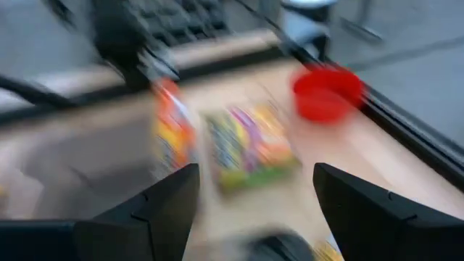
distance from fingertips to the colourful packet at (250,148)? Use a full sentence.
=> The distance from the fingertips to the colourful packet at (250,148) is 7.9 inches.
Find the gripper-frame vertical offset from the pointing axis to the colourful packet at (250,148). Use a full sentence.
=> The up/down offset of the colourful packet at (250,148) from the tool axis, in the gripper's own frame, is 2.9 inches down.
